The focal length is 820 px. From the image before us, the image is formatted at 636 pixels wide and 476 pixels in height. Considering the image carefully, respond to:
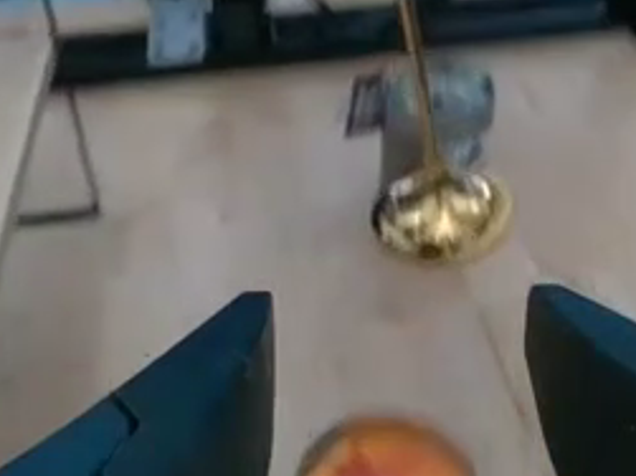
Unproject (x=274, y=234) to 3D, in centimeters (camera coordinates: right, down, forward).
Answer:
(-3.0, -0.4, 57.3)

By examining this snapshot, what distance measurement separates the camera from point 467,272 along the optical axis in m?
0.539

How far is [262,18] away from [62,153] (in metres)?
0.215

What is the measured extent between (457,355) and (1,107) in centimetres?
29.4

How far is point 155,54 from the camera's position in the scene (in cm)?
71.9

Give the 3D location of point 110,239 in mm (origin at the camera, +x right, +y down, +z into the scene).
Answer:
(-145, 0, 575)

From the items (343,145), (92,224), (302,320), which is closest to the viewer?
(302,320)

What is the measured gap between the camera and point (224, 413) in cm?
7.5

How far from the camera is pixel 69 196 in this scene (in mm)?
610

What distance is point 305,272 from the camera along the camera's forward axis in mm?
545

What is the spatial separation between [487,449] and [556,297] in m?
0.364

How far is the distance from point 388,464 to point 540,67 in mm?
465

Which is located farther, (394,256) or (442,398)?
(394,256)

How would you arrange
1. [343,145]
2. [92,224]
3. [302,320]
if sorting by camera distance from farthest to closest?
[343,145] > [92,224] > [302,320]

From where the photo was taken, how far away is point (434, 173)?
53.9 centimetres

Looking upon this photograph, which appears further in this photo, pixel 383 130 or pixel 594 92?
pixel 594 92

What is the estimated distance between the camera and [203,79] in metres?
0.719

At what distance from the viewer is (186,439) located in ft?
0.222

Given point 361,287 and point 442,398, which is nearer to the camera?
point 442,398

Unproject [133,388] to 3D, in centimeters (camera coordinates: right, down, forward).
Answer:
(-1.7, 1.4, 7.7)

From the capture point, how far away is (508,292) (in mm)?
525

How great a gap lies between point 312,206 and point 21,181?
23.6 cm

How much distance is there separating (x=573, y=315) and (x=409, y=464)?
0.899 feet
